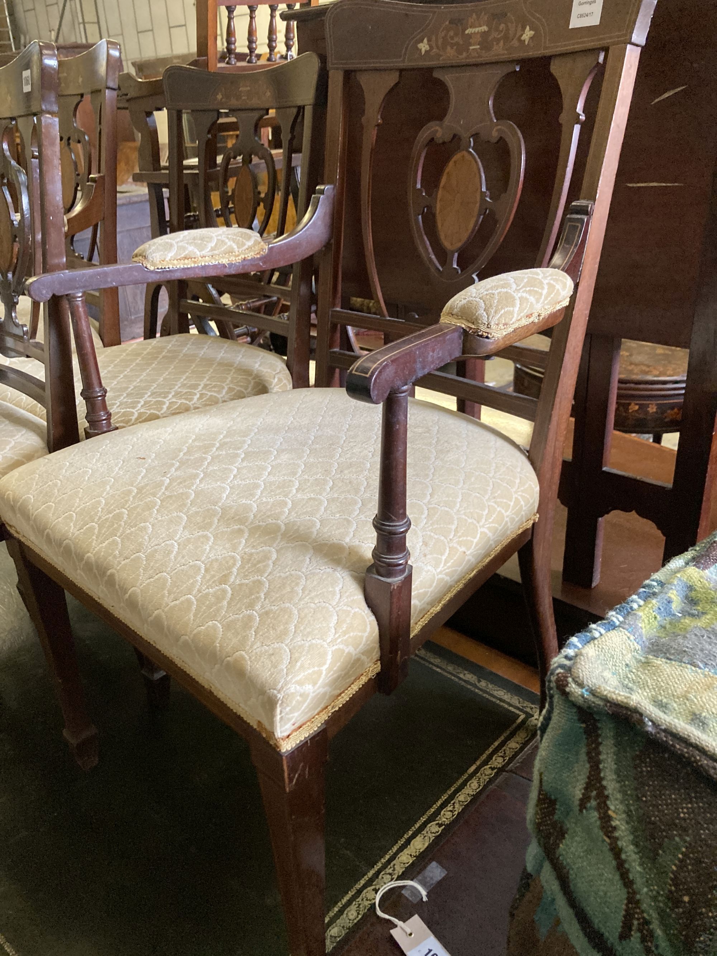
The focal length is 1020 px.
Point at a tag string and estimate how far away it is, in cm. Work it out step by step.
Location: (391, 887)
Edges: (391, 922), (408, 879)
Span in pixels = √((408 - 391)² + (922 - 879)²) = 46 px
Physical span ≈ 3.5 cm
Distance from the camera = focal length · physical span / span in pixels = 1020 · 3.5 / 46 = 77.6 cm
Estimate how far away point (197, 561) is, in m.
0.65
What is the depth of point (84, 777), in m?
0.91
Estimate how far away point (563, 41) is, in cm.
72.9
